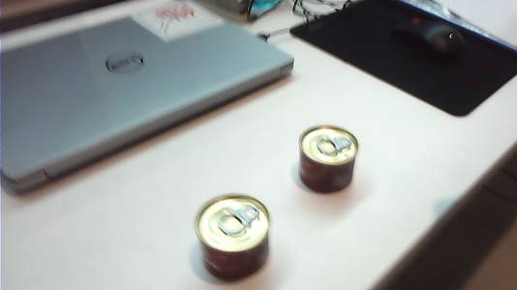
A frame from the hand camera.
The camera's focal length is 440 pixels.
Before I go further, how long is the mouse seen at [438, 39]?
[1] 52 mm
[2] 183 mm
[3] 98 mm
[3]
